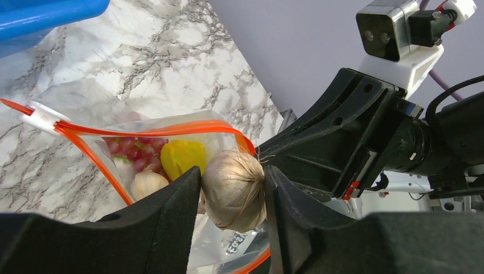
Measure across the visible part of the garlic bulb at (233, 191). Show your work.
Real span ≈ 4.7 cm
Edges: (231, 150), (235, 230)
Span in pixels = √((235 - 231)² + (230 - 150)²) = 80 px
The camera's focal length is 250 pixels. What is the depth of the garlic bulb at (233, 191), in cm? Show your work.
Distance from the camera = focal length × real span / span in pixels = 250 × 4.7 / 80 = 14.7 cm
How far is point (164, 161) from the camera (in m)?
0.338
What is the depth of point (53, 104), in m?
0.293
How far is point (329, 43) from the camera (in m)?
0.611
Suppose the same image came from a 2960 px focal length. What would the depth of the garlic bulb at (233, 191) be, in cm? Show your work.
Distance from the camera = focal length × real span / span in pixels = 2960 × 4.7 / 80 = 173.9 cm
